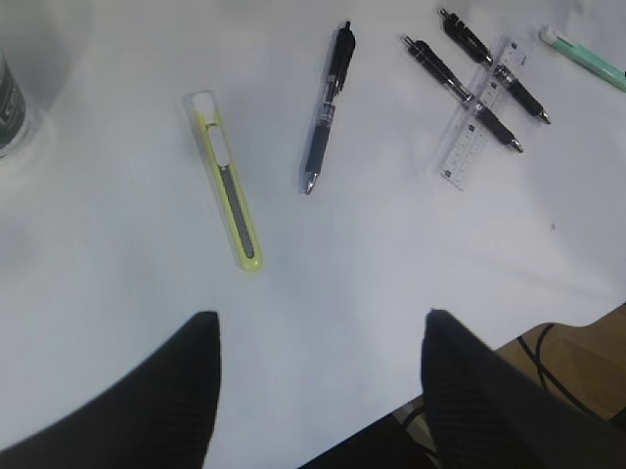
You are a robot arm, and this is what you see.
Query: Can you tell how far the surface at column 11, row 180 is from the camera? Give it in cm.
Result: 29.4 centimetres from the camera.
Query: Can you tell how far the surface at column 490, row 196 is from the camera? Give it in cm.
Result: 42.5 centimetres from the camera.
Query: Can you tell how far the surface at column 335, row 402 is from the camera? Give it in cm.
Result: 34.8 centimetres from the camera.
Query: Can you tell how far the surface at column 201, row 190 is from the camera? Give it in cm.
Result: 33.4 centimetres from the camera.
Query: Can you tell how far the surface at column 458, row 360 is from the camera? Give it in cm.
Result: 9.4 centimetres from the camera.
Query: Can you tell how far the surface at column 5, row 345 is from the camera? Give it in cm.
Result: 28.1 centimetres from the camera.
